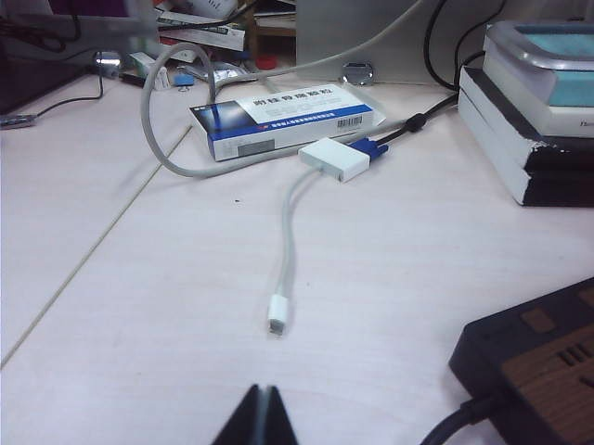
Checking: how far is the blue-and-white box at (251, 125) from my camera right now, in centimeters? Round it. It's roughly 43 cm from the lens.
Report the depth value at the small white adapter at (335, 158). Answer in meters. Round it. Looks like 0.40 m.
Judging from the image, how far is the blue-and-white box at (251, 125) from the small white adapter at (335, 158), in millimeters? Somewhere around 97 mm.
